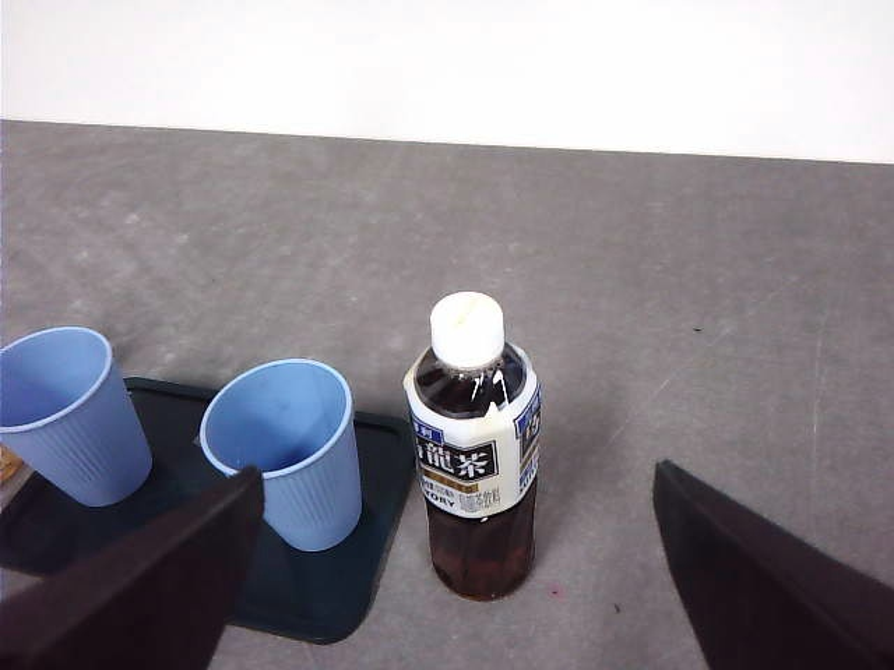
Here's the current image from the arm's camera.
- I'd like to know the width of the oolong bottle. Give it in millimeters.
- roughly 58 millimetres
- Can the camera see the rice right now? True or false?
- false
